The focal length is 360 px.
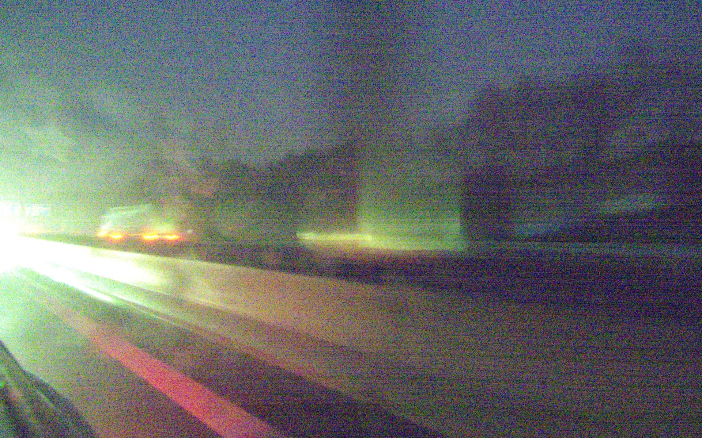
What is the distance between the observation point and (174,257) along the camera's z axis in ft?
34.9

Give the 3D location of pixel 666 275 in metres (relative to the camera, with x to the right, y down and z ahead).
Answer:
(3.15, 0.55, 3.58)

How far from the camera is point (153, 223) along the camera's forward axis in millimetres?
36621

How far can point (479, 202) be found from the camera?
92.6 ft

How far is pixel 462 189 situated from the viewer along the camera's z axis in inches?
1134

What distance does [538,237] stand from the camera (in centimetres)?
2612

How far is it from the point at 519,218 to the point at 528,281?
24.8 m

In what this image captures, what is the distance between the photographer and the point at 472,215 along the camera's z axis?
28401 mm

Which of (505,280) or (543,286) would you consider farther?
(505,280)

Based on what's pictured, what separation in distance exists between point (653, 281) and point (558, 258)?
86cm

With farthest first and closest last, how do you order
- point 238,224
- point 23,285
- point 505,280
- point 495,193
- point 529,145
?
1. point 238,224
2. point 529,145
3. point 495,193
4. point 23,285
5. point 505,280

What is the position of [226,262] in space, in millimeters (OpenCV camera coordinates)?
(-2867, 1061, 8820)

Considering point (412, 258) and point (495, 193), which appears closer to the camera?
point (412, 258)

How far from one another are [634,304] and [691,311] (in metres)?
0.43

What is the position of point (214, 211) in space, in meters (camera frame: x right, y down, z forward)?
(-19.37, -0.93, 53.79)

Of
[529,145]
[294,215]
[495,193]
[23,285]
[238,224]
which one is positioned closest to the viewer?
[23,285]

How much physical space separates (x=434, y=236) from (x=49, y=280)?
25.0 meters

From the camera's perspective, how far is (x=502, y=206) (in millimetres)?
27406

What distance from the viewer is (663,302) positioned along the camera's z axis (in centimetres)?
355

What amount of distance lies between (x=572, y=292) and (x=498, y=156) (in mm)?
28246

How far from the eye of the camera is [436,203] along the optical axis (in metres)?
29.2

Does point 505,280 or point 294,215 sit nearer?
point 505,280

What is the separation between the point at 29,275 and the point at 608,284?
14.4 meters
